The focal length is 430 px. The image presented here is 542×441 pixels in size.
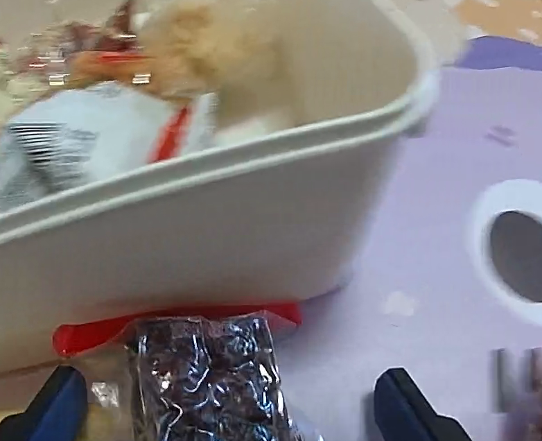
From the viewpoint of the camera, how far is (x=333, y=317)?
140 millimetres

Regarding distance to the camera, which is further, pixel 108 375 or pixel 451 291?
pixel 451 291

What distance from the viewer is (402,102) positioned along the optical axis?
7.0cm

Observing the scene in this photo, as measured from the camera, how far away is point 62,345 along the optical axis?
0.321 ft

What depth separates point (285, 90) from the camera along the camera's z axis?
0.18 meters

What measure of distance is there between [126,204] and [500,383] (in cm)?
12.9

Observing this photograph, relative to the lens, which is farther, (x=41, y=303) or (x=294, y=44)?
(x=294, y=44)

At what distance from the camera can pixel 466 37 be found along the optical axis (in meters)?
0.23

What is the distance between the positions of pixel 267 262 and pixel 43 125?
0.235 feet

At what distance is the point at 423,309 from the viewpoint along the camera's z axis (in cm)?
13.9

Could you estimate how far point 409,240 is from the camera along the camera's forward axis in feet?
0.51

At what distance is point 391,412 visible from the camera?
10.2 centimetres

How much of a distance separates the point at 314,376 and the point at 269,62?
0.12m

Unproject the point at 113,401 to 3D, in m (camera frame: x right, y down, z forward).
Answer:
(-0.040, 0.046, 0.096)

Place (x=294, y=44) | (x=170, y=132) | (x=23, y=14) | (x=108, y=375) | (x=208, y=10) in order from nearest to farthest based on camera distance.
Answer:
(x=108, y=375) < (x=170, y=132) < (x=294, y=44) < (x=208, y=10) < (x=23, y=14)

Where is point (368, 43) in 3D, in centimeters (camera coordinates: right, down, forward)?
(2.4, -4.3, 9.6)

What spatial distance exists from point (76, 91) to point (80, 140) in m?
0.03

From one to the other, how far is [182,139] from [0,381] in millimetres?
102

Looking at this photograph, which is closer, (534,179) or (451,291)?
(451,291)

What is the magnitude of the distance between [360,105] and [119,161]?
0.212 feet

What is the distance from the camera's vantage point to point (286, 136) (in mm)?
67

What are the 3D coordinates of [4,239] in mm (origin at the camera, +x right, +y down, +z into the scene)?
(-47, 2, 65)

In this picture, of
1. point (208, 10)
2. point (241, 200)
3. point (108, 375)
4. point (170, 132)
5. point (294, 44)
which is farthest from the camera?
point (208, 10)
